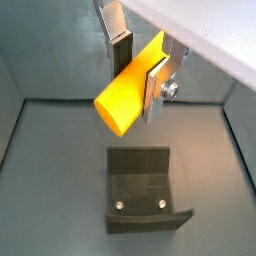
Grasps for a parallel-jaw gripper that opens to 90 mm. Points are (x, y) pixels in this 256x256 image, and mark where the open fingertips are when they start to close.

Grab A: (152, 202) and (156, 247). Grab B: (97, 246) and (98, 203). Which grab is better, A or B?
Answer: A

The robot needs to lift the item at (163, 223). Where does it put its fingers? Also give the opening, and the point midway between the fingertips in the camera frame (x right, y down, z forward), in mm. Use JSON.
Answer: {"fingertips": [[143, 212], [146, 238]], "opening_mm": 29, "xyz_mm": [31, 112, 242]}

